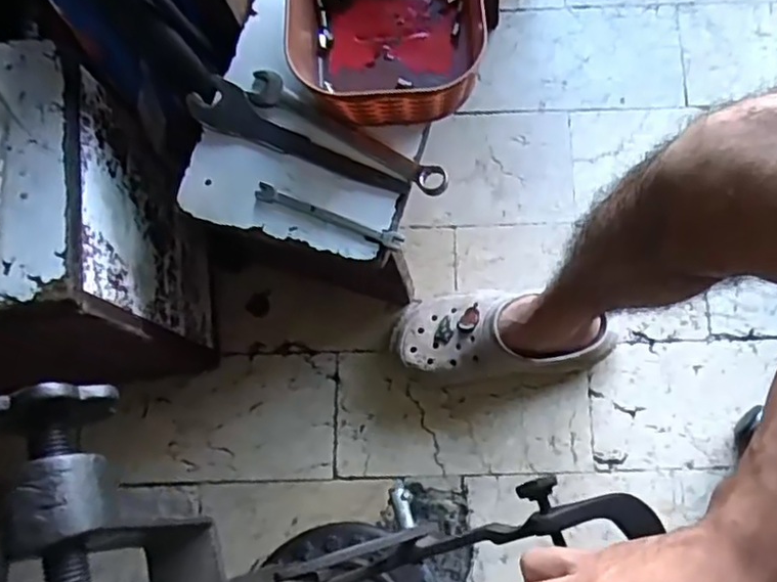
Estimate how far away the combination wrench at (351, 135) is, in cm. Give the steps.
Edge pixels: (251, 82), (447, 184)
True span parallel to the image plane ~ 19.6 cm
Span in the image = sqrt((447 - 251)**2 + (184 - 82)**2) = 221 px
Focal length ~ 660 px
Distance = focal length * true span / span in the image = 660 * 19.6 / 221 = 58.5 cm
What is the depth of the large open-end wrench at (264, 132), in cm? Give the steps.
Edge pixels: (197, 95), (392, 191)
True span parallel to the image plane ~ 19.2 cm
Span in the image = sqrt((392 - 197)**2 + (191 - 95)**2) = 217 px
Distance = focal length * true span / span in the image = 660 * 19.2 / 217 = 58.4 cm
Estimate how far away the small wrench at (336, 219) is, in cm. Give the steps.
Edge pixels: (256, 190), (401, 245)
True span parallel to the image plane ~ 13.4 cm
Span in the image = sqrt((401 - 256)**2 + (245 - 190)**2) = 155 px
Distance = focal length * true span / span in the image = 660 * 13.4 / 155 = 57.1 cm
